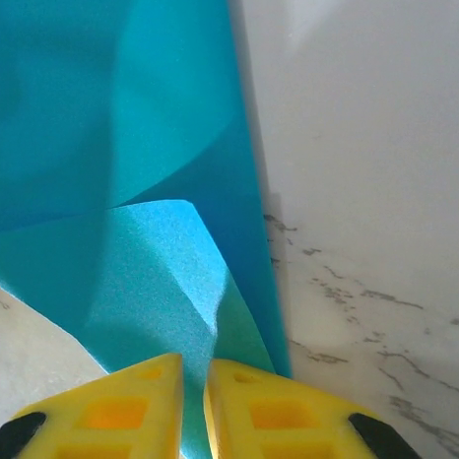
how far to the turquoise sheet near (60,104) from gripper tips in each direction Left by 1.5 in; up by 2.3 in; forward by 1.5 in
